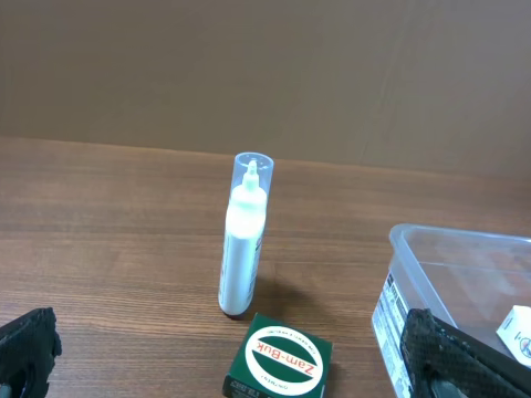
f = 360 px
TCP lateral offset to the container located at x=466, y=274: 0.203 metres right.
the small green Zam-Buk box located at x=281, y=360 horizontal side vs hand: Right.
axial distance tip to the small green Zam-Buk box located at x=281, y=360: 0.109 metres.
end effector lateral offset to the small spray bottle located at x=251, y=176: 0.015 metres right.
Aim at the small green Zam-Buk box located at x=281, y=360 image vertical direction: Down.
